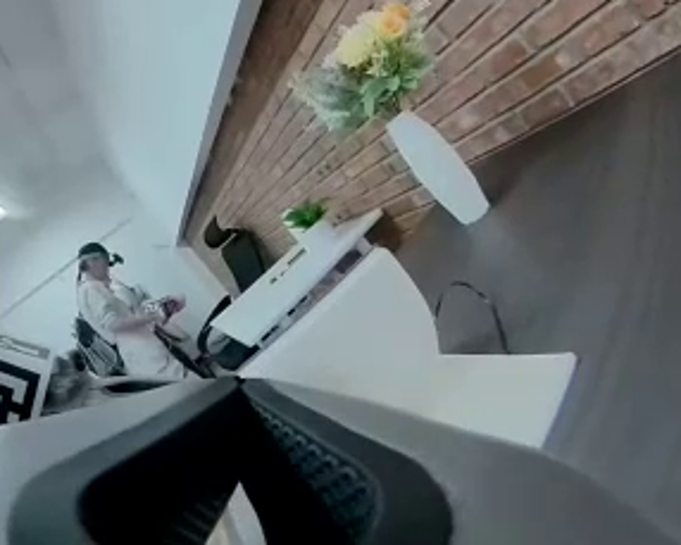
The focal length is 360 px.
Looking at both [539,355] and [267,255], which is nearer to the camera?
[539,355]

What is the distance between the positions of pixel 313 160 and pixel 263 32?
0.48 m

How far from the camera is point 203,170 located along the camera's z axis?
77.05 inches

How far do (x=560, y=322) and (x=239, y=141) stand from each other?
1465 mm

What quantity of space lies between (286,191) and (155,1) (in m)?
0.93

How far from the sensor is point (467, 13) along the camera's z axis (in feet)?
1.88

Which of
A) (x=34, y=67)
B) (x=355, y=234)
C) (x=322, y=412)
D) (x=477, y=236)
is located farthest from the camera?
(x=34, y=67)

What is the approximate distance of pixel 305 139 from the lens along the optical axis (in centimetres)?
117.3

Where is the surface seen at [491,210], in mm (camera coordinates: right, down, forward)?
(241, -91, 571)

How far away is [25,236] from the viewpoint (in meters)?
3.17

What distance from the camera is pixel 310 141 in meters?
1.17

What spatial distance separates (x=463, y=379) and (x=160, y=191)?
2.92 meters

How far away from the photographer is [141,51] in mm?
1178

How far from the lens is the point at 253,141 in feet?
4.60

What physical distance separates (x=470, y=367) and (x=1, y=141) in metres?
3.73

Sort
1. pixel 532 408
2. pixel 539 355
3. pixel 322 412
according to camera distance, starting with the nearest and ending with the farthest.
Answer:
1. pixel 322 412
2. pixel 532 408
3. pixel 539 355

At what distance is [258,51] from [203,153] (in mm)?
793

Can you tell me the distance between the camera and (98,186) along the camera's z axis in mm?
3644

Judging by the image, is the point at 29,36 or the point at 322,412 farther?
the point at 29,36

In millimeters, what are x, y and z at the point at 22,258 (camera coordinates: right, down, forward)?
(-3537, -28, 3080)

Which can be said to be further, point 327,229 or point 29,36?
point 29,36

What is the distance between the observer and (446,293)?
0.48 meters

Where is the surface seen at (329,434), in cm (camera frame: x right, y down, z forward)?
(-0.1, 3.8, 8.3)
